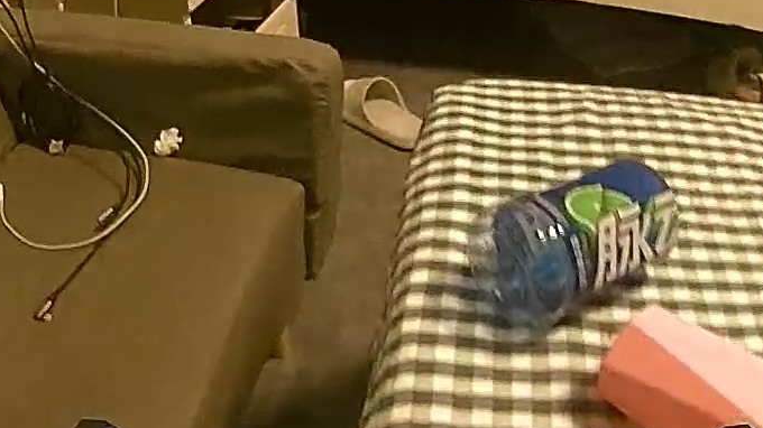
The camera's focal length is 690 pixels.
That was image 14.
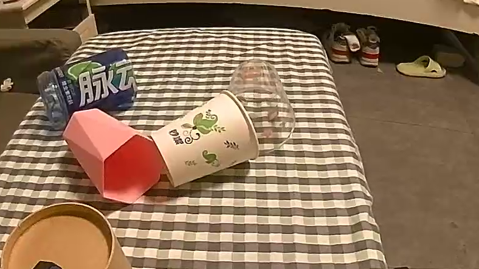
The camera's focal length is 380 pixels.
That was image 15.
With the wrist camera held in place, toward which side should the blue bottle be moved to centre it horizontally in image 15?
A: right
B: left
A
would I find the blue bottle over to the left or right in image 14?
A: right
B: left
A
